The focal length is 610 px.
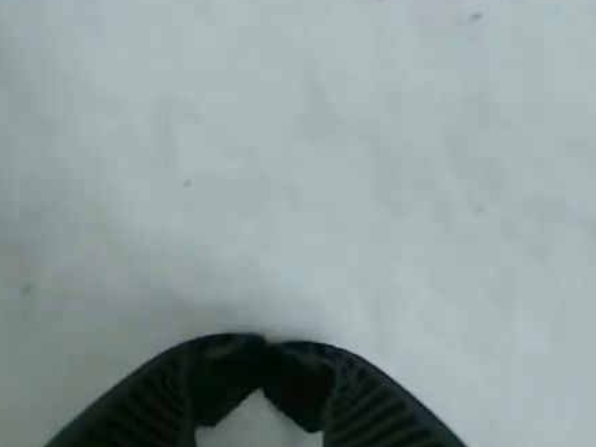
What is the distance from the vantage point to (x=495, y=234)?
141 mm

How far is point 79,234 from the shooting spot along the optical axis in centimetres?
12.7

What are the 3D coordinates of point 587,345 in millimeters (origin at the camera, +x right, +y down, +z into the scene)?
(69, 29, 148)

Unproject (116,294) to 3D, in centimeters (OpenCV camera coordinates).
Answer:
(-3.8, 1.5, 13.0)

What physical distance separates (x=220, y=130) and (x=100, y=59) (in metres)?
0.027

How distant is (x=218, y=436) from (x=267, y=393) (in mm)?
15

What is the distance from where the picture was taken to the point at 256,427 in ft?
0.443

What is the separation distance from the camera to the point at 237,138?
0.130 metres

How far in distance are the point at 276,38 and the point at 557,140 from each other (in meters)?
0.067

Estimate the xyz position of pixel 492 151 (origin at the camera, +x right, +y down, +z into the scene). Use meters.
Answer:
(0.043, -0.016, 0.139)

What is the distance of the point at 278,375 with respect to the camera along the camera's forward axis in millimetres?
123

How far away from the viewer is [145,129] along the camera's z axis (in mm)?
127

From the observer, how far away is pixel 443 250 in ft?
0.460

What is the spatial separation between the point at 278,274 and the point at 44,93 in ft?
0.197

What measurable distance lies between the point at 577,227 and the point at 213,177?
0.084m

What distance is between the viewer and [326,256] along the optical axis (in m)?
0.136

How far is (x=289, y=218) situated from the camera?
0.134 m

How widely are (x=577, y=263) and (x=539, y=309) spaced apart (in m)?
0.014
